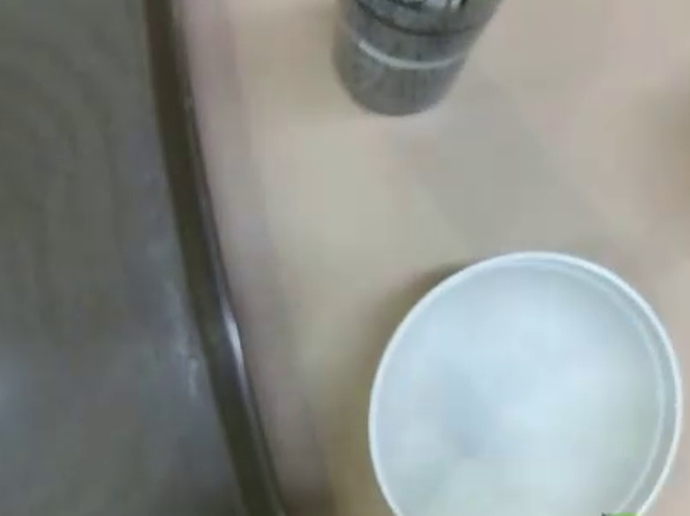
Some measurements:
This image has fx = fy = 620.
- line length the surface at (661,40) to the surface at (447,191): 14 centimeters
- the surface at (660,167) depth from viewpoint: 27 centimeters
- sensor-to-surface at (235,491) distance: 23 centimeters
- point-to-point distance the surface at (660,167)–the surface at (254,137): 19 centimeters
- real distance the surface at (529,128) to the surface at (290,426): 16 centimeters
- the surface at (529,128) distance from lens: 25 centimeters
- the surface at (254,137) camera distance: 23 centimeters
